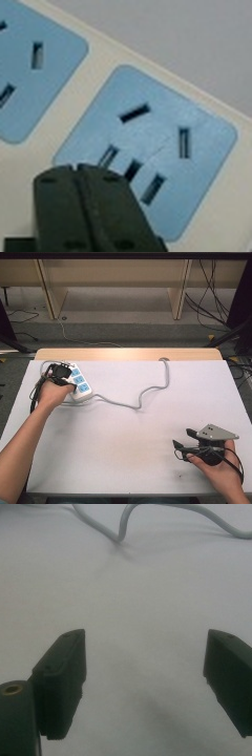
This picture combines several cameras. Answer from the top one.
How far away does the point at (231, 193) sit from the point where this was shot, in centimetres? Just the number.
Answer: 12.5
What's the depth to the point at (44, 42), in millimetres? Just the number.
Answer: 132
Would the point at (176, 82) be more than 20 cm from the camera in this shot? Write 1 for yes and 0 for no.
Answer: 0
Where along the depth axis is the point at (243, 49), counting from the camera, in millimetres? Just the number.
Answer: 177
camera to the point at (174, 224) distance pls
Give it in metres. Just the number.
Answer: 0.120
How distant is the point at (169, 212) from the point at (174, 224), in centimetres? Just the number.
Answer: 0.3
